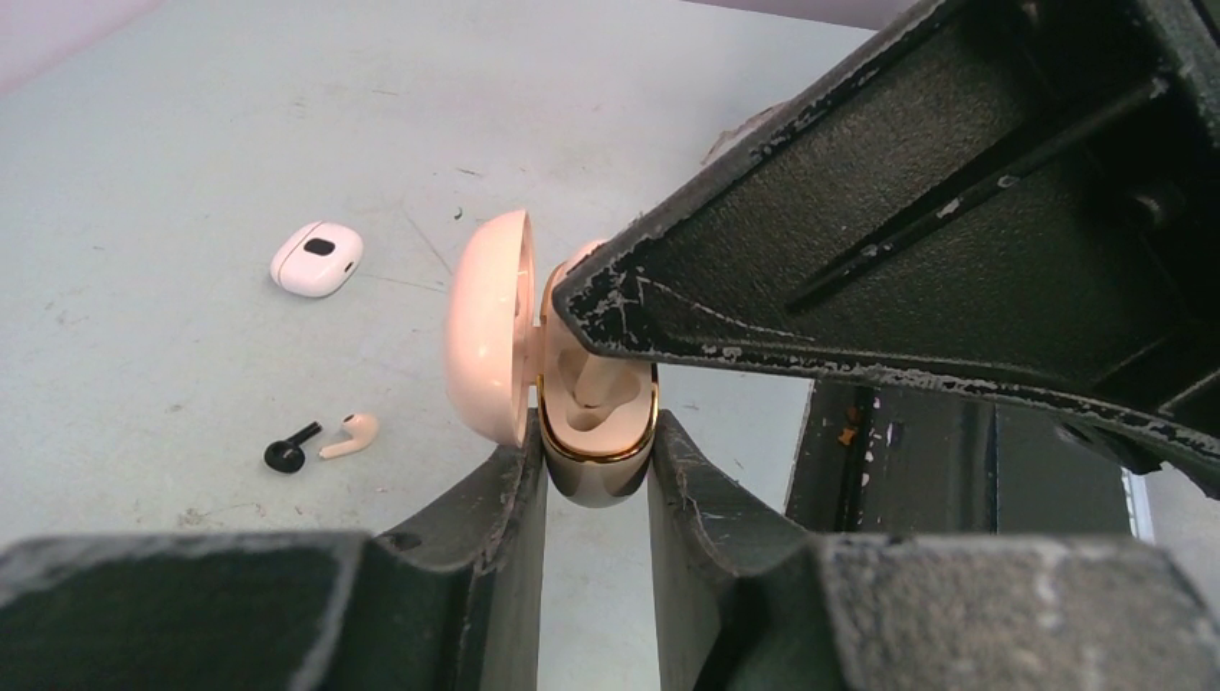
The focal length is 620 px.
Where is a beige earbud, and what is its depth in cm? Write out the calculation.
Position in the image: (361, 425)
Opposite edges: (337, 457), (370, 414)
Size in the image = sqrt((370 - 337)**2 + (457 - 414)**2) = 54 px
Physical size ~ 2.7 cm
Depth = focal length * physical size / size in the image = 620 * 2.7 / 54 = 31.0 cm
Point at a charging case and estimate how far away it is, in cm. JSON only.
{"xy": [510, 353], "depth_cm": 10.3}
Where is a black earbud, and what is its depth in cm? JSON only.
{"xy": [285, 457], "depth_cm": 30.6}
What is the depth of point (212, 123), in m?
0.50
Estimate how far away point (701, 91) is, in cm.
51.8
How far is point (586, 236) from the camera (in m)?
0.41
